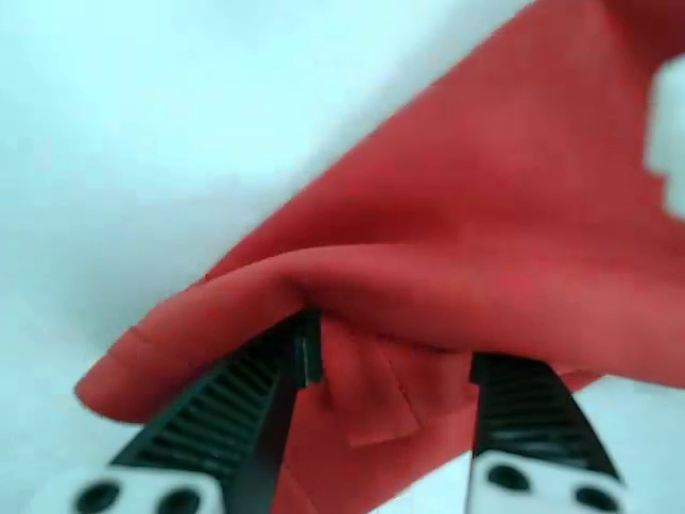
In this image, is the red shirt at (450,235) over 200 mm away from the camera? no
Compute the depth of the point at (150,61) in camera coordinates. 117 mm
Looking at this photo, what's the depth of the point at (463,194)? 129 mm
What distance is the point at (424,211) from the camera at? 130 mm
How far into the scene is the point at (81,19), counting from the camera? 113 mm
What's the distance from my viewpoint to the point at (208,17)? 113 mm
How far from the camera would you say the point at (395,177) is? 127 mm
I want to know how far the point at (436,71) is from the camera. 118 mm
